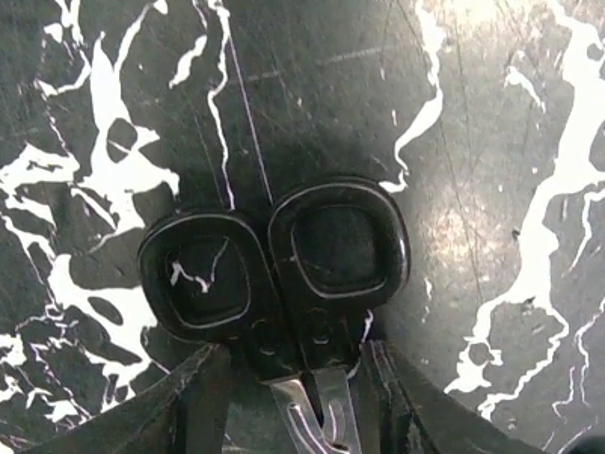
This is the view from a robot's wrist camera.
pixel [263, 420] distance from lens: 15.7 centimeters
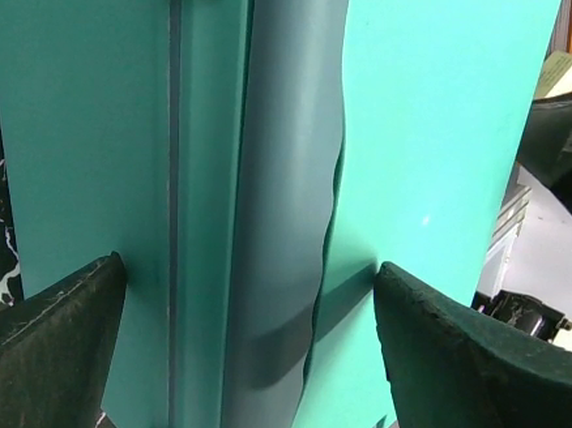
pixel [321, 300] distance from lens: 13.0 centimeters
